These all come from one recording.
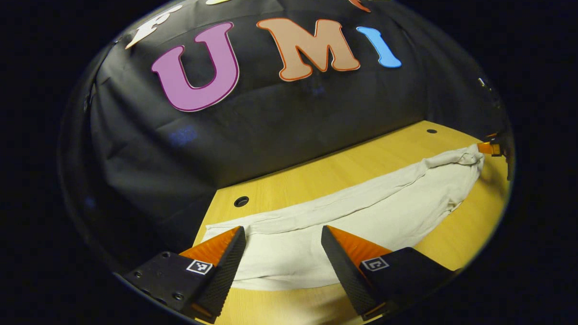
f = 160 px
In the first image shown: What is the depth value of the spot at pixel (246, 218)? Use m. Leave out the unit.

0.361

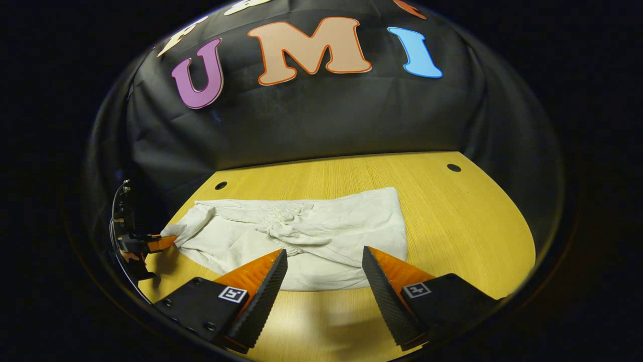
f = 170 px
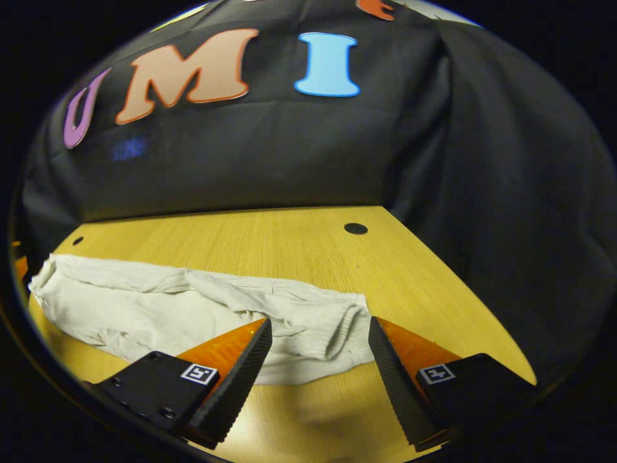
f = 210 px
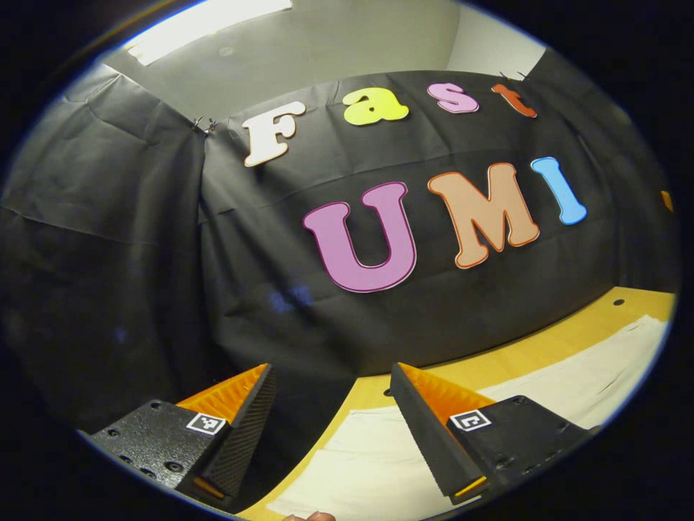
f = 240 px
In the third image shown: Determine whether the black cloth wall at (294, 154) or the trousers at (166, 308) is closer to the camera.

trousers

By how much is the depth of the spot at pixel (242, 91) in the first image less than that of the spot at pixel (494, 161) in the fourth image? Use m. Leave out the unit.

0.197

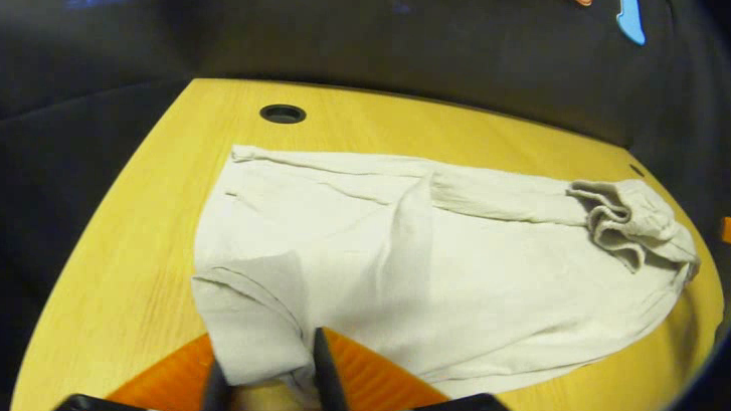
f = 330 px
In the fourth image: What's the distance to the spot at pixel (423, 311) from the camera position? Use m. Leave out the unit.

0.644

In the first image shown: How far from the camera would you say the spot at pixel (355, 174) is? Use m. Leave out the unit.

0.424

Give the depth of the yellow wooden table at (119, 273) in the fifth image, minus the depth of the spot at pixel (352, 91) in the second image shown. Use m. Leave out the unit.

-0.289

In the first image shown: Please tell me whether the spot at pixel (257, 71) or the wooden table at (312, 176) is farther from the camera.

wooden table at (312, 176)

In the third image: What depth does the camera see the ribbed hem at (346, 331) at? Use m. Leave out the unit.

0.199

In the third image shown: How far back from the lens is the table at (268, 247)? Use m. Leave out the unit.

0.390

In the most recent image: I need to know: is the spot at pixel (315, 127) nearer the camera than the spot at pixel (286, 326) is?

no

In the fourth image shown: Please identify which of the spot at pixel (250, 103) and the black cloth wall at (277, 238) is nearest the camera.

black cloth wall at (277, 238)

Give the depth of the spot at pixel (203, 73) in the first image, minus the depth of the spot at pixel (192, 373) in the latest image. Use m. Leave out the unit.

0.257

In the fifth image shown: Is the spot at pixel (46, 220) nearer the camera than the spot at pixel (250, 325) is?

no

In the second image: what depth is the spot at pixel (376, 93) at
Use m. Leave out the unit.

0.431

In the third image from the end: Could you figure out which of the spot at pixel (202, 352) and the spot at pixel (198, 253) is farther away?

spot at pixel (198, 253)

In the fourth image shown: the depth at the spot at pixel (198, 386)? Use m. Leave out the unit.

0.485

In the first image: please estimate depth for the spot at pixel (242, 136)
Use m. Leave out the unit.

0.484

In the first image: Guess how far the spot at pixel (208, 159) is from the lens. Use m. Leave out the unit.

0.497

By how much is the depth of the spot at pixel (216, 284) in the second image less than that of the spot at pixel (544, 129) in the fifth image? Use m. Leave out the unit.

0.544

